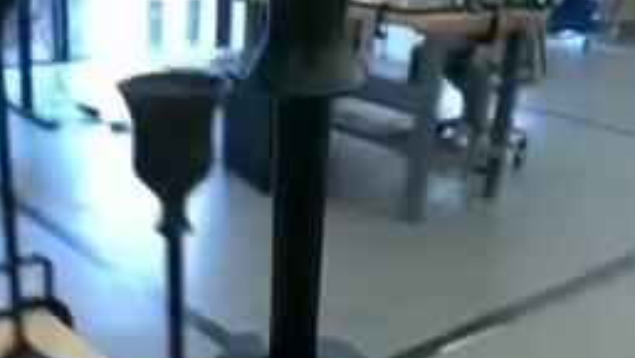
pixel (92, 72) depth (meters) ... 4.78
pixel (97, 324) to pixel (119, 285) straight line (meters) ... 0.28
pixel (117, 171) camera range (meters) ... 3.77
